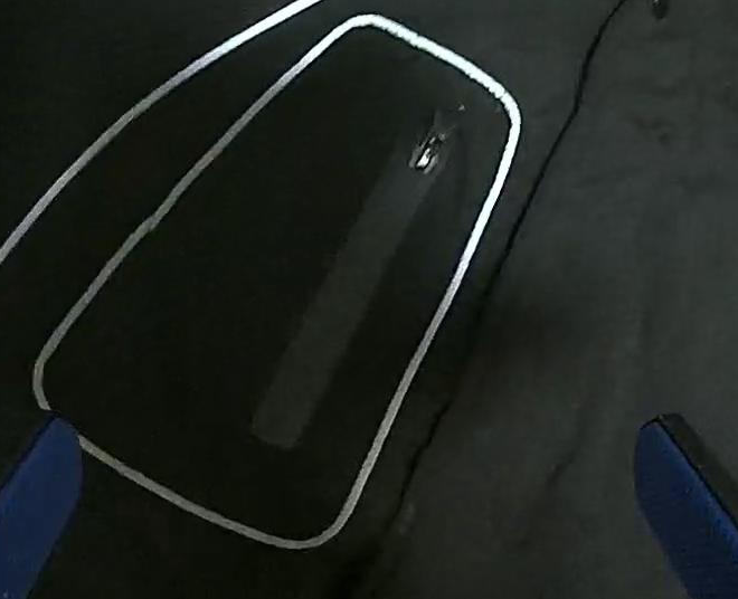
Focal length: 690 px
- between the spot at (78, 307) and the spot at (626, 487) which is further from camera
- the spot at (626, 487)
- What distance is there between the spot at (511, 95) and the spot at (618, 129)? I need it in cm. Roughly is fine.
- 4 centimeters
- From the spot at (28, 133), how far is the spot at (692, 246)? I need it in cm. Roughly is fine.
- 23 centimeters
